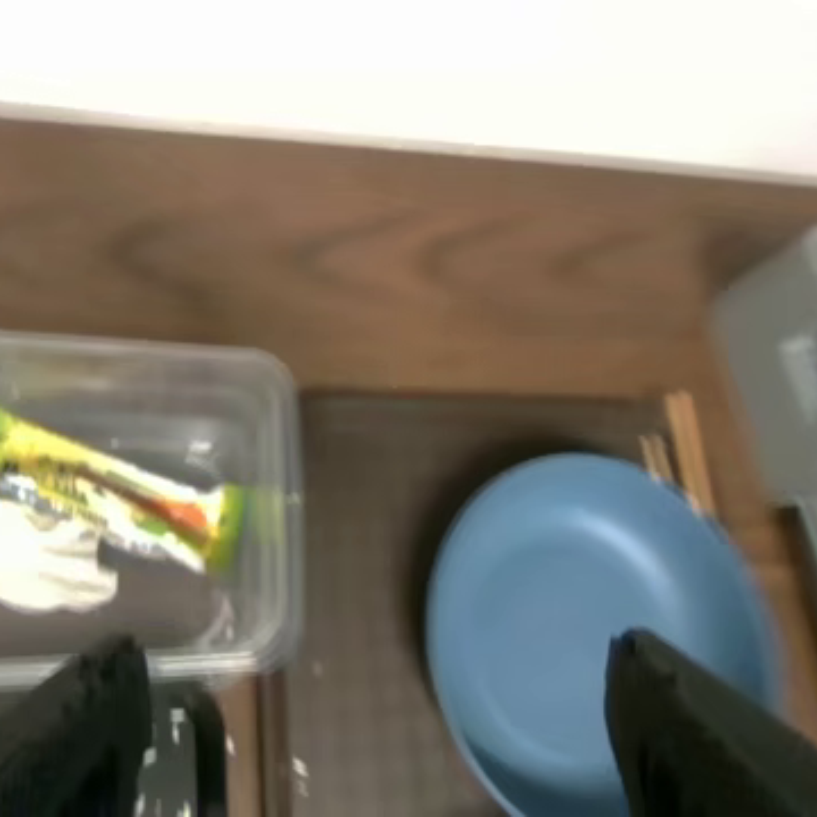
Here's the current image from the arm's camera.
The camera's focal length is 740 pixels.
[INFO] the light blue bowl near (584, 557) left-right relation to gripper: right
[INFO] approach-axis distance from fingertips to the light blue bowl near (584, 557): 11.3 inches
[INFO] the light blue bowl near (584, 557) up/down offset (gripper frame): 8.0 inches down
